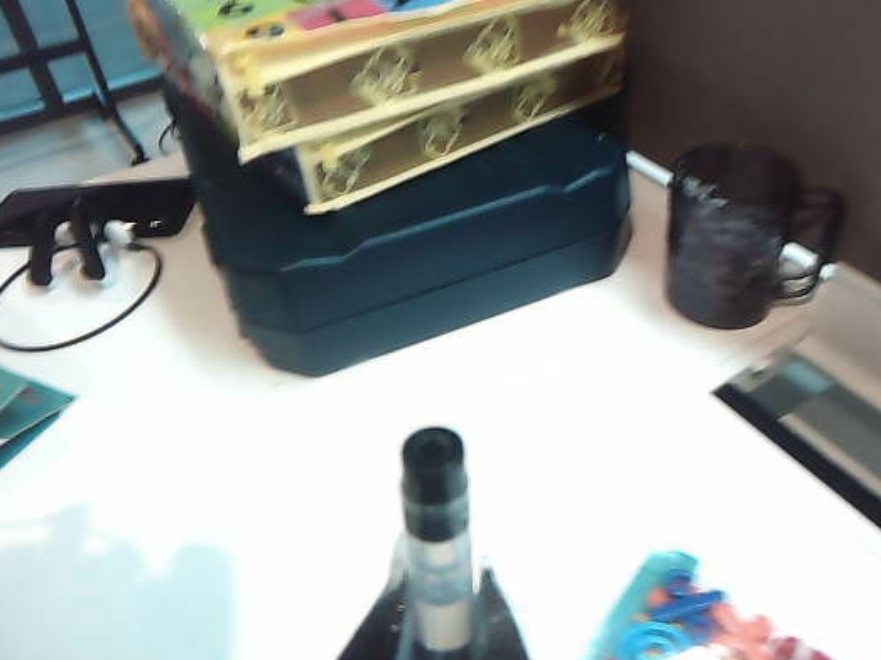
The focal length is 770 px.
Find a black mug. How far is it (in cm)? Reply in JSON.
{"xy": [743, 201], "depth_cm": 47.9}
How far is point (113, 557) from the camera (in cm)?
39.5
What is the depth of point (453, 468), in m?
0.078
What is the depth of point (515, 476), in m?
0.420
